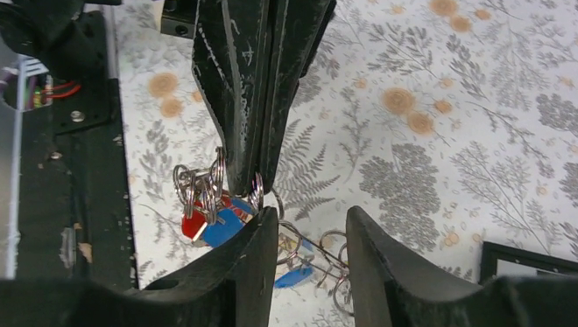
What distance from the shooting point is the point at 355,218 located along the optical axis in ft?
0.418

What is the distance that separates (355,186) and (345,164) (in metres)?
0.029

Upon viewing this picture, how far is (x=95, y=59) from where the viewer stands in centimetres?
50.8

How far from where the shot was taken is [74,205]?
0.439 m

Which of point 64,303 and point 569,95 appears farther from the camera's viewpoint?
point 569,95

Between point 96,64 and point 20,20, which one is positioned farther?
point 96,64

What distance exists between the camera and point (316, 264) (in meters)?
0.387

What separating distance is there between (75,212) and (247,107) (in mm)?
373

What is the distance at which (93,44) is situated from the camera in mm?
522

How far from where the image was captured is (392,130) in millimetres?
447

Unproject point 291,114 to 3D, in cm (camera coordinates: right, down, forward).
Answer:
(0.4, -6.1, 47.0)

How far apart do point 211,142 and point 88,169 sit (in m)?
0.147

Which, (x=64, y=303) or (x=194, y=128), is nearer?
(x=64, y=303)

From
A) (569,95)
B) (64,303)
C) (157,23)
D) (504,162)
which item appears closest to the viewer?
(64,303)

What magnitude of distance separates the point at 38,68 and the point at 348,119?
0.429 meters

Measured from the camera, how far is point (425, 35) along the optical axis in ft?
1.664

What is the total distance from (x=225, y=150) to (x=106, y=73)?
426mm

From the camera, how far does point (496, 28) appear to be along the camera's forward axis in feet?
1.652

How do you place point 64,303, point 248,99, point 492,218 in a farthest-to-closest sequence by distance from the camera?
1. point 492,218
2. point 248,99
3. point 64,303

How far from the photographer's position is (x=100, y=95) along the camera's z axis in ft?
1.629

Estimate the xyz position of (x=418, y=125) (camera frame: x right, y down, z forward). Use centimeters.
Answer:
(15.6, -4.6, 44.7)

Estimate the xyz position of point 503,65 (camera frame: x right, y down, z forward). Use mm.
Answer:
(281, -129, 475)

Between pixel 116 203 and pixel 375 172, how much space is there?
11.59 inches
